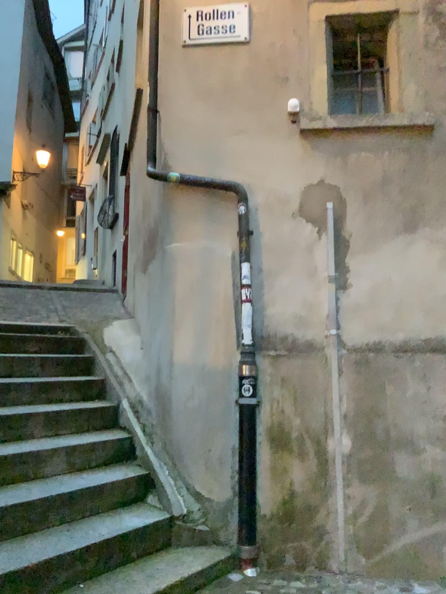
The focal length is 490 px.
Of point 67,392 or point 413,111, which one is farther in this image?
point 67,392

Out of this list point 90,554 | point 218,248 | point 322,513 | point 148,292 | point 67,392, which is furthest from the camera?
point 67,392

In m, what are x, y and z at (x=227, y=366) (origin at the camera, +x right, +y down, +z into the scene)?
(0.04, 0.49, 3.19)

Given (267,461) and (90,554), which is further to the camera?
(267,461)

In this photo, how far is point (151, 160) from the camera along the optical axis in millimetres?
3715

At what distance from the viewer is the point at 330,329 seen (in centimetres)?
318

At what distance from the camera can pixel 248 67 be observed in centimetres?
357

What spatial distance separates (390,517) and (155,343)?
6.10 ft

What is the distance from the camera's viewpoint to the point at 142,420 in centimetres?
370

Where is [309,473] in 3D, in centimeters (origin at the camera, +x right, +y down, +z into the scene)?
(52, 110, 298)

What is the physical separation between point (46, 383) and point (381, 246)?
8.98 feet

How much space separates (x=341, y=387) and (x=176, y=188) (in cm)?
179

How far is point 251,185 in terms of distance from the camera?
3475 mm

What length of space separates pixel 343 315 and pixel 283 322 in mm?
392

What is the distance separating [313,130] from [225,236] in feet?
3.21

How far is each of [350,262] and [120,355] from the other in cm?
218

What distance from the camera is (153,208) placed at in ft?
12.3

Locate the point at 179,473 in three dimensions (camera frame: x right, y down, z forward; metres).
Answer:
(-0.28, 1.21, 3.26)

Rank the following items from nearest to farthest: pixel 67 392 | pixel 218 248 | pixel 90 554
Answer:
1. pixel 90 554
2. pixel 218 248
3. pixel 67 392

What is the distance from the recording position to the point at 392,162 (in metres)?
3.39

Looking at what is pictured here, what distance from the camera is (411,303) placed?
3.20m

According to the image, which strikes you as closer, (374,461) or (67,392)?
(374,461)

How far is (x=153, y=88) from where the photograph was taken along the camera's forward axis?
12.3ft
